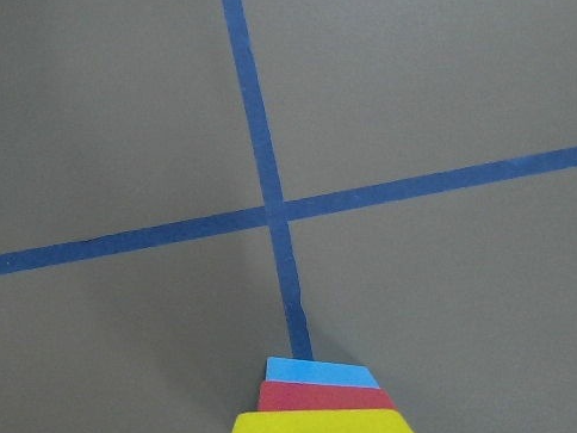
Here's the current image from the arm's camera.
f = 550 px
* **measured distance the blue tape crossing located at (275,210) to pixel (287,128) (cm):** 4
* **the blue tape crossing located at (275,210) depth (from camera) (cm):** 28
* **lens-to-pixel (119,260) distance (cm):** 28
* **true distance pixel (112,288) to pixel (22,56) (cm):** 13
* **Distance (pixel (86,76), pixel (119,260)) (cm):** 9
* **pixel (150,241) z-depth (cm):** 28
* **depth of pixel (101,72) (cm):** 28
